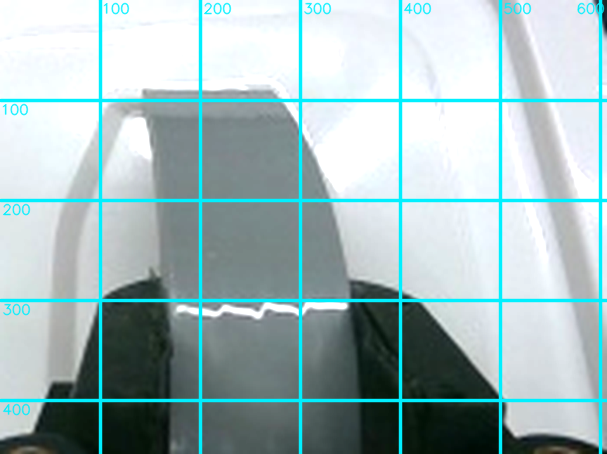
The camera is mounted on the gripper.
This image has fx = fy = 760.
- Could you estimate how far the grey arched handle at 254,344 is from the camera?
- I'd say 9.0 cm.
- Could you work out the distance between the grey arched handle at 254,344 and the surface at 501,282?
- roughly 8.8 cm
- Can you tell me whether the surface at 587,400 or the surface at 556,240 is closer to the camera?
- The surface at 587,400 is in front.
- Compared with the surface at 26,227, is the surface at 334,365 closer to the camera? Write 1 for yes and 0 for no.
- 1
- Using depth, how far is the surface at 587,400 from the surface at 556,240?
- 3.9 cm
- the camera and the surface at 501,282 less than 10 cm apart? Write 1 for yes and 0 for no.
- 0
